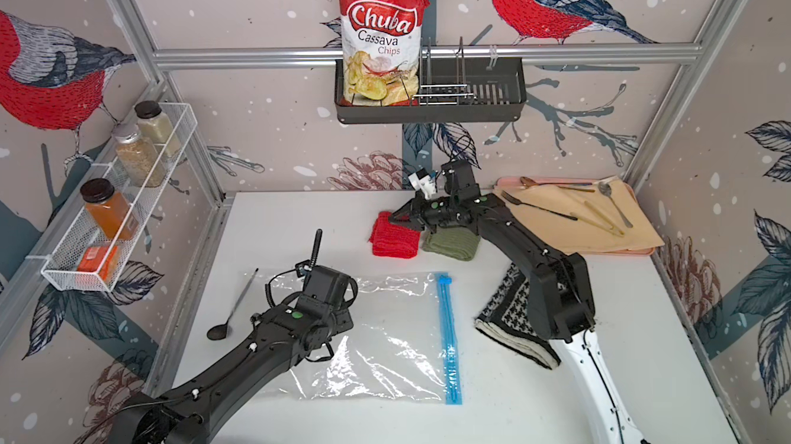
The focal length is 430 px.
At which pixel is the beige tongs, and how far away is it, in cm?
(613, 226), 114.5 cm
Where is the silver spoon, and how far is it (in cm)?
(604, 188), 122.8 cm
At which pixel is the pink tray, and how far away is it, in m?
(519, 181), 1.250 m
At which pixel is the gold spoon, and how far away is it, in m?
(526, 181), 1.247 m
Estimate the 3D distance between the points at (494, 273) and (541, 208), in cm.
27.8
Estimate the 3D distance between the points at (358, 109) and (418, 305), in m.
0.456
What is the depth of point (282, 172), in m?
1.242
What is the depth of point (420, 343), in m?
0.891
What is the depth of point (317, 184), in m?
1.271
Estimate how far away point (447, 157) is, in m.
1.224
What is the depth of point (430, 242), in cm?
106.7
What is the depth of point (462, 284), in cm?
103.4
